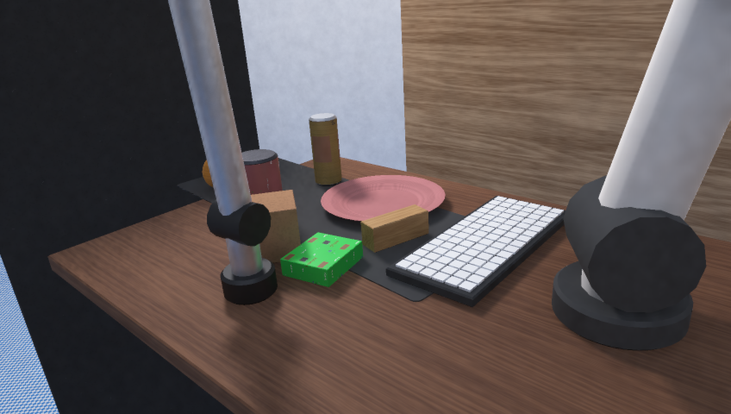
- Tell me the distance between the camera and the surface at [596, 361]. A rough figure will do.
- ~527 millimetres.
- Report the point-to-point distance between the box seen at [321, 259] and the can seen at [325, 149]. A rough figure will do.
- ~348 millimetres.
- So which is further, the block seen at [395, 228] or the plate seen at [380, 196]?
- The plate.
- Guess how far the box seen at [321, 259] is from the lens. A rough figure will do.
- ~703 millimetres.
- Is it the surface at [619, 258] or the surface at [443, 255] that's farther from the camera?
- The surface at [443, 255].
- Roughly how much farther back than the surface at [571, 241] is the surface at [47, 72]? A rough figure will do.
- ~420 millimetres.
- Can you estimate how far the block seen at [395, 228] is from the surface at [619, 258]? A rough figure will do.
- ~331 millimetres.
